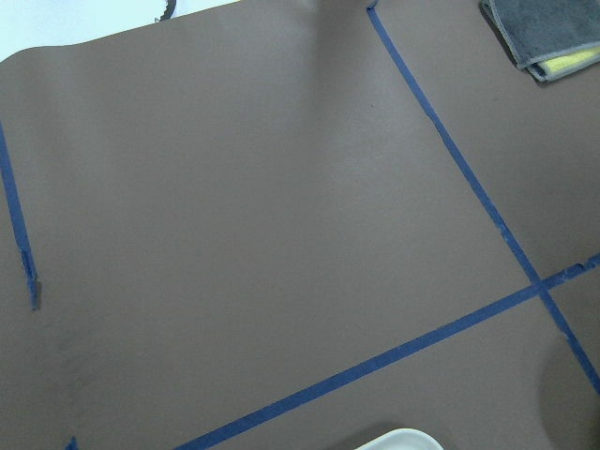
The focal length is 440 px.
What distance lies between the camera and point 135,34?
0.451m

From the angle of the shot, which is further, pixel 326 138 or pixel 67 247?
pixel 326 138

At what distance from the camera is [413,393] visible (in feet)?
1.140

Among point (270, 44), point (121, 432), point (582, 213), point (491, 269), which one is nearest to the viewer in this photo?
point (121, 432)

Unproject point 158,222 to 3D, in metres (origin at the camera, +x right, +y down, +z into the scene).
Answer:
(-0.124, -0.004, 0.383)

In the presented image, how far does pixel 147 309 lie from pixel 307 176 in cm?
18.2

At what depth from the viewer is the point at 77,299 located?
0.355m

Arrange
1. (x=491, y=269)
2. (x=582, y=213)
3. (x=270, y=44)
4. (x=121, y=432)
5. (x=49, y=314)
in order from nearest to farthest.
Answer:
(x=121, y=432)
(x=49, y=314)
(x=491, y=269)
(x=582, y=213)
(x=270, y=44)

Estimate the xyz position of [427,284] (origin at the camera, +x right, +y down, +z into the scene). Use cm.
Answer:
(11.0, 5.0, 38.0)

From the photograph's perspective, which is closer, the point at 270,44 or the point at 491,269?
the point at 491,269

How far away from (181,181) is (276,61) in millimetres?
163

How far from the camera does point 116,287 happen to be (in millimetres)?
361

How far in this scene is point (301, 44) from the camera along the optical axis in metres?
0.461

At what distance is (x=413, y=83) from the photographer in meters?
0.453

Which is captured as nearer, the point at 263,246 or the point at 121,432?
the point at 121,432

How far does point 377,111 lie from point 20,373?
386 millimetres

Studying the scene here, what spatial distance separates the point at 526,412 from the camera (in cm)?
34.8

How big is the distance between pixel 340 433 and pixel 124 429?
16.3 cm

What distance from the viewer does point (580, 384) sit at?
358 millimetres

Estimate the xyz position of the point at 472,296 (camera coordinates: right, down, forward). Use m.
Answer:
(0.149, 0.060, 0.379)

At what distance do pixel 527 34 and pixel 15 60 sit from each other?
53.1 cm

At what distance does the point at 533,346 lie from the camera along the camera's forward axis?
367mm

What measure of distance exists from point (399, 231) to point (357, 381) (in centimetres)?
13.6
